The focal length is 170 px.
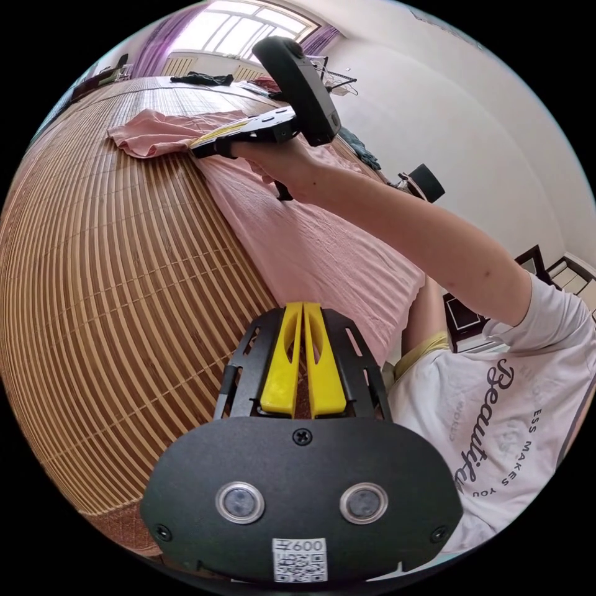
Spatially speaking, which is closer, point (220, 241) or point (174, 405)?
point (174, 405)

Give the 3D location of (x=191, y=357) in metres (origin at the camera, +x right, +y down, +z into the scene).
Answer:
(-0.120, 0.059, 0.165)

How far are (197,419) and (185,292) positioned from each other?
14.5 centimetres

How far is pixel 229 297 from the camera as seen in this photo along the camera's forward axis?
21.4cm

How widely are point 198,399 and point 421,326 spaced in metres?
0.821

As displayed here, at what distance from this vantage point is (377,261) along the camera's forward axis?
1.440ft

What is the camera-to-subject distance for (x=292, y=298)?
0.261 meters

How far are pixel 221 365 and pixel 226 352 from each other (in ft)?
0.051

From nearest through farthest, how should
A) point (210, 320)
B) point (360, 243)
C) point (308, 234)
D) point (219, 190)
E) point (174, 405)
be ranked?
point (174, 405) < point (210, 320) < point (219, 190) < point (308, 234) < point (360, 243)

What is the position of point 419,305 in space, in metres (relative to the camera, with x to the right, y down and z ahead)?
(0.547, 0.004, 0.712)

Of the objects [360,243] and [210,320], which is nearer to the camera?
[210,320]

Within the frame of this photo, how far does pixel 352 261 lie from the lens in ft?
1.210

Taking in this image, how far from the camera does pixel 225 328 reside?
0.651ft

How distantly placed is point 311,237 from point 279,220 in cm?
7.0

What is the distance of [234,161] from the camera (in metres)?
0.275

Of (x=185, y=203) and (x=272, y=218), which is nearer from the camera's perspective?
(x=185, y=203)

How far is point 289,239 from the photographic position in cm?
29.3

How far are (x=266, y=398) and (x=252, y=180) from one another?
366 millimetres

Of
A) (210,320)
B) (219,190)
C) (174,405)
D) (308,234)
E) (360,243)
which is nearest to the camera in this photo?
(174,405)

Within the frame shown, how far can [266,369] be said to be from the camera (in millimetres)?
77

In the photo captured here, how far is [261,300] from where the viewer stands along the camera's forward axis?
240mm

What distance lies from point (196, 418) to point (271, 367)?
148mm

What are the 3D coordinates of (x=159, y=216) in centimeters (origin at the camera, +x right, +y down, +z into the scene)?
(-20.3, -12.5, 18.5)
